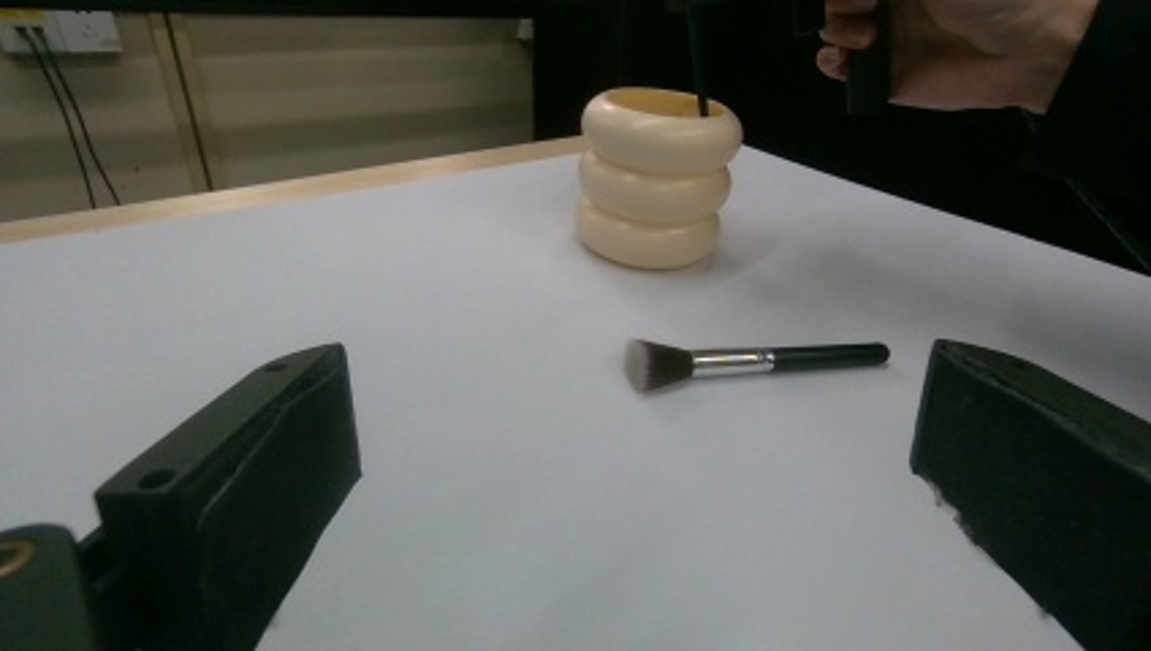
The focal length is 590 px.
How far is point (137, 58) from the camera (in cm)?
118.5
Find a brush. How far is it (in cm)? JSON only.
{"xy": [661, 364], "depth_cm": 27.8}
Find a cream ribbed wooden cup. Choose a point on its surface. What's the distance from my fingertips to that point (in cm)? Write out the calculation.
Where the fingertips would meet: at (629, 359), depth: about 11.2 cm
Cream ribbed wooden cup: at (652, 166), depth: about 34.7 cm
Ahead = object depth - fingertip depth = 34.7 - 11.2 = 23.5 cm
Right of the fingertips: about 3.6 cm
Down from the fingertips: about -10.0 cm
Total distance = sqrt(ahead^2 + right^2 + down^2) = sqrt(23.5^2 + 3.6^2 + (-10.0)^2) = 25.8 cm
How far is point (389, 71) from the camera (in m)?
1.53
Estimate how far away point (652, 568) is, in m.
0.20
